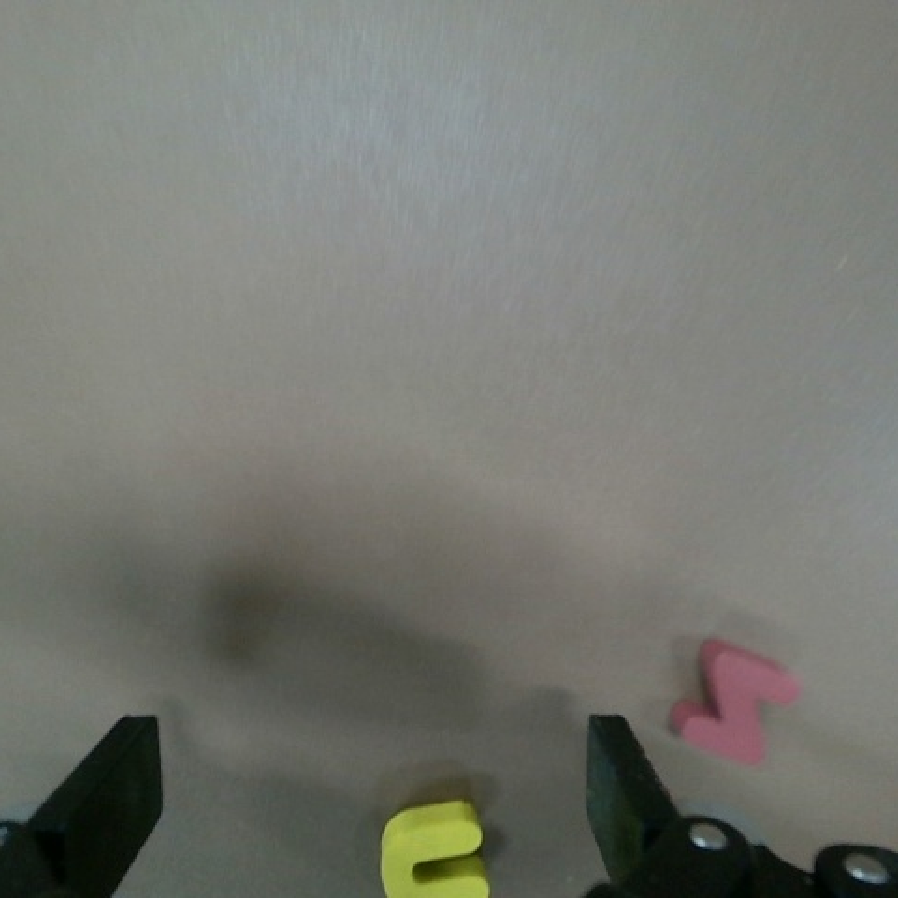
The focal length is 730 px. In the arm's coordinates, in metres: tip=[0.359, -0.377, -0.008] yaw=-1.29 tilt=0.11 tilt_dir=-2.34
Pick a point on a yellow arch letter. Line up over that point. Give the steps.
Yellow arch letter: pixel (434, 854)
Where the gripper would land: (375, 731)
Gap right in the picture ≈ 0.012 m
Gap up in the picture ≈ -0.025 m
Picture right, in the arm's axes = (cos(yaw), sin(yaw)) = (cos(-1.29), sin(-1.29)) = (0.277, -0.961)
Picture up, in the arm's axes = (-sin(yaw), cos(yaw)) = (0.961, 0.277)
Move = gap right × picture right + gap up × picture up = 0.012 × (0.277, -0.961) + (-0.025) × (0.961, 0.277) = (-0.021, -0.018) m
Goal = tip + move = (0.359, -0.377) + (-0.021, -0.018) = (0.338, -0.395) m
Length of the move = √((-0.021)² + (-0.018)²) = 0.028 m
Lined up before the move (within 0.02 m)? 0.028 ≥ 0.02, so no
